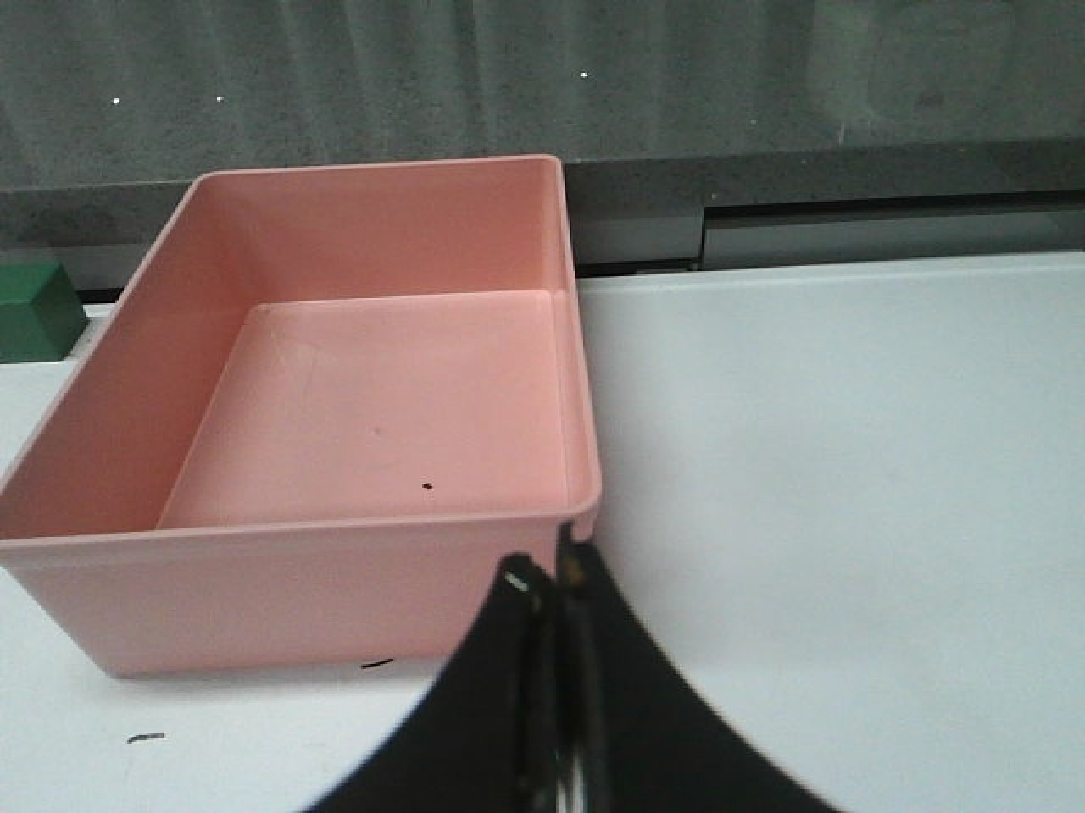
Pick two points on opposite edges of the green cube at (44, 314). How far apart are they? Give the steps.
Physical span ≈ 6.6 cm
Endpoints: (44, 263), (44, 359)
Span in the image = 359 - 263 = 96 px
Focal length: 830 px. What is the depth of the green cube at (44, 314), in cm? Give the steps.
Distance = focal length × physical span / span in the image = 830 × 6.6 / 96 = 57.1 cm
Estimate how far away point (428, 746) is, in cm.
7.0
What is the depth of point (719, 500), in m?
0.45
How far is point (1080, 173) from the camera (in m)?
0.58
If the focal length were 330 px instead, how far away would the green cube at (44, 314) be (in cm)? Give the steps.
Distance = focal length × physical span / span in the image = 330 × 6.6 / 96 = 22.7 cm
